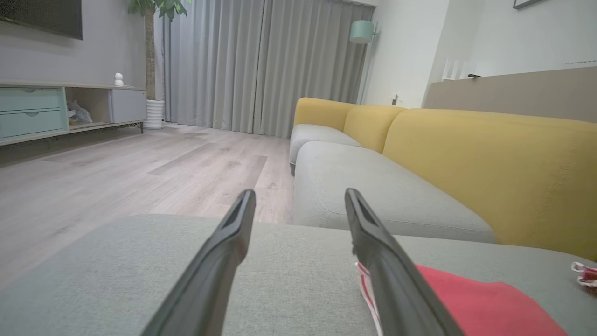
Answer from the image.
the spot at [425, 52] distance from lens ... 5.9 ft
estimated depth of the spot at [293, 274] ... 1.0 ft
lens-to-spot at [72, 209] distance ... 3.2 ft
